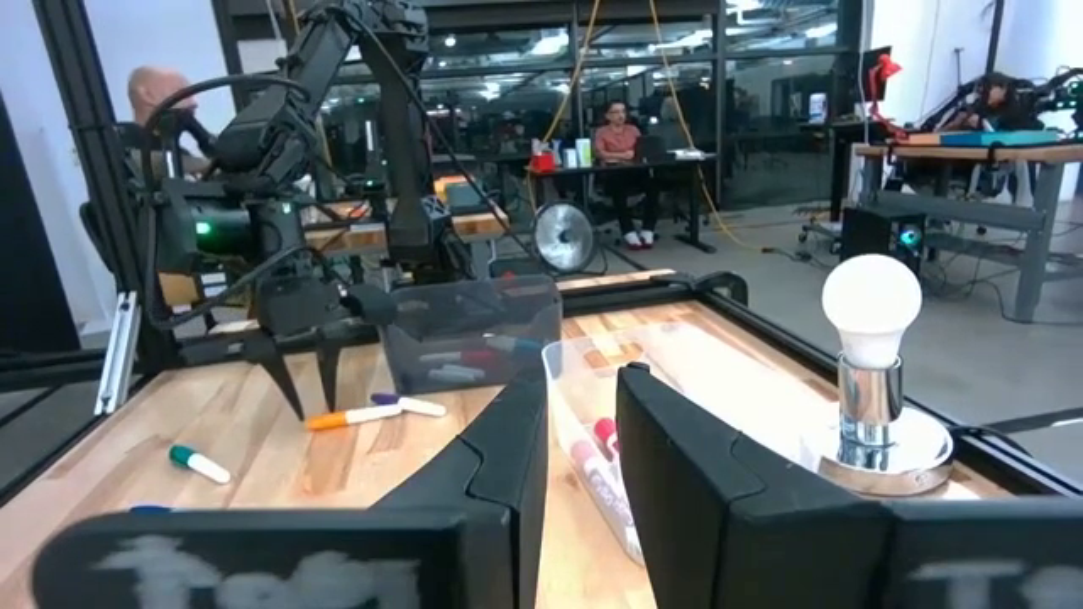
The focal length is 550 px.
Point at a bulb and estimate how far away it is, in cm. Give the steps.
Position in the image: (870, 286)
Endpoints: (844, 353), (891, 257)
Span in the image = √((891 - 844)² + (353 - 257)²) = 107 px
True span ≈ 7.1 cm
Depth = focal length · true span / span in the image = 550 · 7.1 / 107 = 36.5 cm
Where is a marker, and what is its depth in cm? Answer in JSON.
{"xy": [186, 457], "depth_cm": 46.8}
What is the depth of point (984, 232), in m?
3.093
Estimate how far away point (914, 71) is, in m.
3.496
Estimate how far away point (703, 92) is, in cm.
413.0
